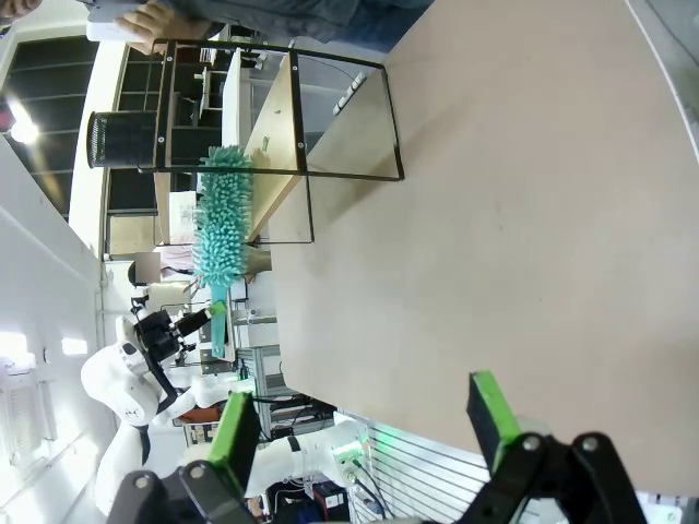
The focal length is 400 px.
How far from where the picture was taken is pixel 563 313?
32.6cm

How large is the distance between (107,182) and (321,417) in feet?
15.302

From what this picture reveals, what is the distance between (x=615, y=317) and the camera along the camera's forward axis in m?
0.274

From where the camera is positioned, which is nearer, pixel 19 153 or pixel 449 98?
pixel 449 98

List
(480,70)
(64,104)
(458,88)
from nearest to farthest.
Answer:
(480,70), (458,88), (64,104)

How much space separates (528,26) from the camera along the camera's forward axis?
12.63 inches

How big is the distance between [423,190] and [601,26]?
31.8 centimetres

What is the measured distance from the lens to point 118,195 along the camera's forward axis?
198.21 inches

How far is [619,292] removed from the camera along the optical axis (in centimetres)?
27.1

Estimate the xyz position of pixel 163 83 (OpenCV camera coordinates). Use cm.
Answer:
(-23.9, -23.9, 42.3)

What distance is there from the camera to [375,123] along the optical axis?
24.57 inches

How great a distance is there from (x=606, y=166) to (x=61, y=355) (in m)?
4.421

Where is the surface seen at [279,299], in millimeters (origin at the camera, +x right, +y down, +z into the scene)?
(-226, 93, 1234)

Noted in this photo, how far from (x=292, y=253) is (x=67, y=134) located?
210.25 inches

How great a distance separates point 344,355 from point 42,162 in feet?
18.616

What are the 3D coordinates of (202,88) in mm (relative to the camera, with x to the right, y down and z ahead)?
(-2315, -2849, 5408)

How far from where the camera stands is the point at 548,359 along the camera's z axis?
0.341 m

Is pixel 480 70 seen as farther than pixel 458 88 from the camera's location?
No

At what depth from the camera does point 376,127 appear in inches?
24.42

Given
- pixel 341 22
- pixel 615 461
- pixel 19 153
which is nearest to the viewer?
pixel 615 461

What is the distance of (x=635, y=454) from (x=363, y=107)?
0.646m

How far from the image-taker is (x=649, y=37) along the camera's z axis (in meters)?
0.207

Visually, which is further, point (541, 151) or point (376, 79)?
point (376, 79)
